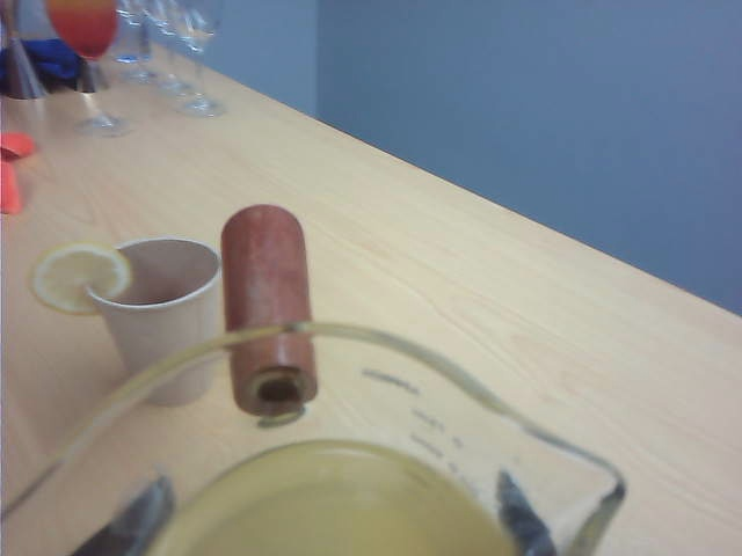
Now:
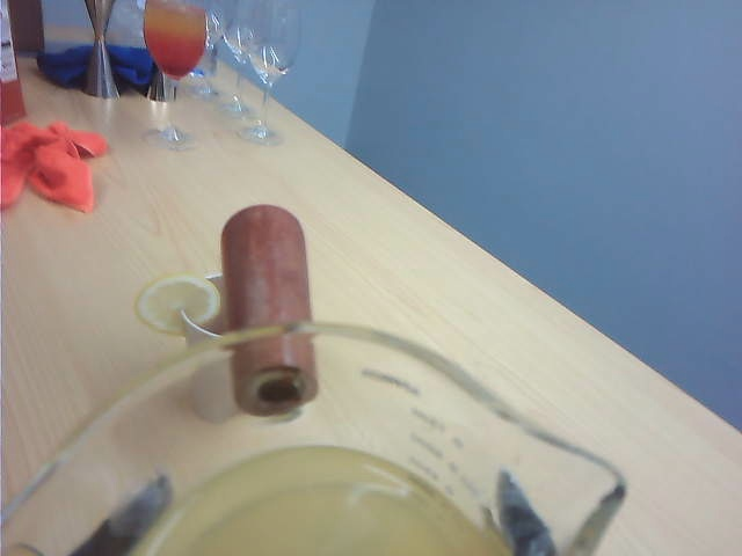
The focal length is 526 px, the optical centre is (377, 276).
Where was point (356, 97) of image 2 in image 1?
[317, 66]
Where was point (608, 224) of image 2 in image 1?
[592, 145]
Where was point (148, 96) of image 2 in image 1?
[79, 89]
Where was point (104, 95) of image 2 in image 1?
[32, 96]
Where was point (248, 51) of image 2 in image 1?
[172, 21]
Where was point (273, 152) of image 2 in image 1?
[216, 123]
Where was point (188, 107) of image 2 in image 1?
[121, 92]
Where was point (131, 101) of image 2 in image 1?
[62, 97]
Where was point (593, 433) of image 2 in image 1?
[586, 349]
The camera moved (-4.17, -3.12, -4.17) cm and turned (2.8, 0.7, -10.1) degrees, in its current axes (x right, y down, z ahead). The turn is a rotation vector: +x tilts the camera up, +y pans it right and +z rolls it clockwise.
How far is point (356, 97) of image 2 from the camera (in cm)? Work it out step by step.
Same point in image 1: (317, 66)
Lens distortion: small
With the camera's turn undone = (317, 66) rotated by (-2.8, -0.7, 10.1) degrees = (347, 87)
Disparity in y = 87 - 97 = -10 px
Pixels from centre = 87 - 276 = -189 px
Depth = (focal length * move down - pixels from centre * move ahead) / disparity = (526 * (-3.12) - (-189) * (-4.17)) / (-10) = (-1641.12 - 788.13) / (-10) = -2429.25 / (-10) = 242.9 cm
